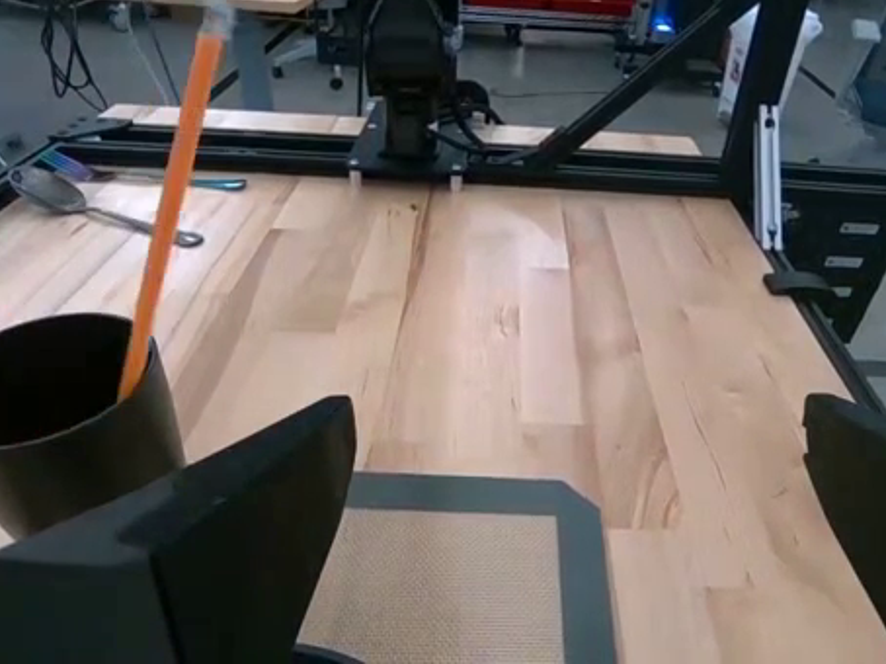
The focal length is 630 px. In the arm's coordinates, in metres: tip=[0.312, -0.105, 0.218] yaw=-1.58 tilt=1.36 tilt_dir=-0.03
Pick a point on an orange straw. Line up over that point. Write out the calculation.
Orange straw: at (207, 49)
Where the gripper would land: below the picture
Offset right in the picture ≈ -0.118 m
Offset up in the picture ≈ 0.133 m
Picture right, in the arm's axes = (cos(yaw), sin(yaw)) = (cos(-1.58), sin(-1.58)) = (-0.009, -1.000)
Picture up, in the arm's axes = (-sin(yaw), cos(yaw)) = (1.000, -0.009)
Move = offset right × picture right + offset up × picture up = -0.118 × (-0.009, -1.000) + 0.133 × (1.000, -0.009) = (0.134, 0.117) m
Target = tip + move = (0.312, -0.105) + (0.134, 0.117) = (0.446, 0.012) m
Distance to move = √(0.134² + 0.117²) = 0.178 m
Lined up already (within 0.02 m)? 0.178 ≥ 0.02, so no
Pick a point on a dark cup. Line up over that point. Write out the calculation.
Dark cup: at (47, 448)
Where the gripper would land: below the picture
Offset right in the picture ≈ -0.167 m
Offset up in the picture ≈ 0.074 m
Picture right, in the arm's axes = (cos(yaw), sin(yaw)) = (cos(-1.58), sin(-1.58)) = (-0.009, -1.000)
Picture up, in the arm's axes = (-sin(yaw), cos(yaw)) = (1.000, -0.009)
Move = offset right × picture right + offset up × picture up = -0.167 × (-0.009, -1.000) + 0.074 × (1.000, -0.009) = (0.076, 0.166) m
Target = tip + move = (0.312, -0.105) + (0.076, 0.166) = (0.388, 0.061) m
Distance to move = √(0.076² + 0.166²) = 0.183 m
Lined up already (within 0.02 m)? 0.183 ≥ 0.02, so no
